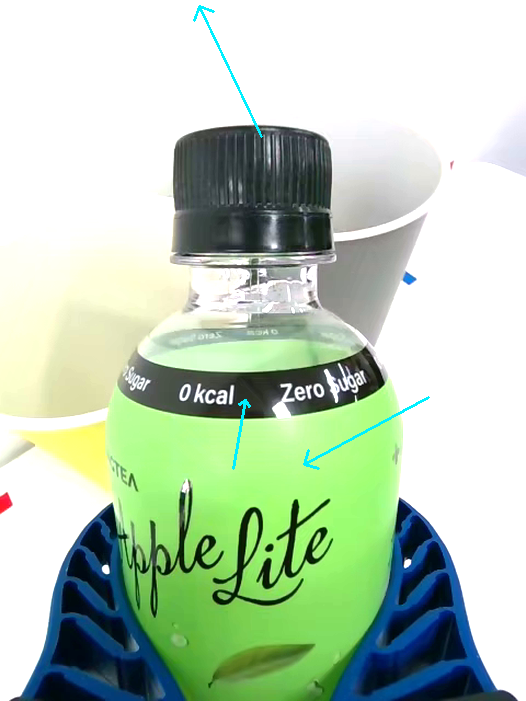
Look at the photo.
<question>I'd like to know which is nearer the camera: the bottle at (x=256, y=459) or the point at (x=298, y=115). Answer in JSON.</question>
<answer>{"value": "bottle at (x=256, y=459)"}</answer>
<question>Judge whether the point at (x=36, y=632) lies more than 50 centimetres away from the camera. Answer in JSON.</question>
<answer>{"value": false}</answer>
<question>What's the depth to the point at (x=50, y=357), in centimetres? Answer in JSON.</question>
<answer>{"value_cm": 37.8}</answer>
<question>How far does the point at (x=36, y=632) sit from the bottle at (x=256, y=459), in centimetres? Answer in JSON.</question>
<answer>{"value_cm": 41.1}</answer>
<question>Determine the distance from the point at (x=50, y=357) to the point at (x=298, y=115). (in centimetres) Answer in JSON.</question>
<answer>{"value_cm": 32.0}</answer>
